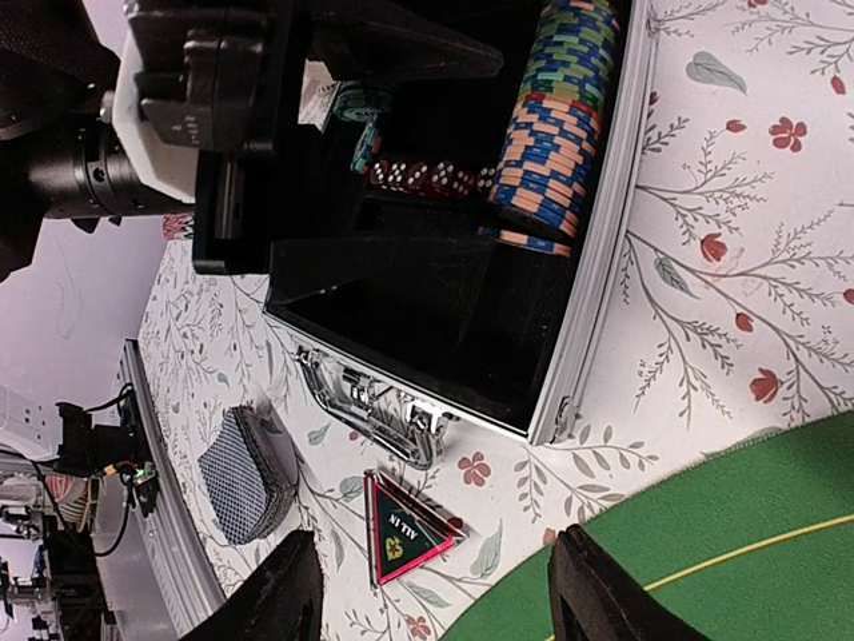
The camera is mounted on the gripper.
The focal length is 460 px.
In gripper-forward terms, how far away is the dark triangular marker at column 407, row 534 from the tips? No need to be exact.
8 cm
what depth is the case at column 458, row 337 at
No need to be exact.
21 cm
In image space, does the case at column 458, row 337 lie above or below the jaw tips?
Above
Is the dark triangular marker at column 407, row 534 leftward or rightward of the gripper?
Left
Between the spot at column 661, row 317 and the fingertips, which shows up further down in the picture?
The fingertips
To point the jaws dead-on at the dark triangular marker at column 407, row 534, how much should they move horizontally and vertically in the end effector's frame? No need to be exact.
Left: 1 cm / down: 10 cm
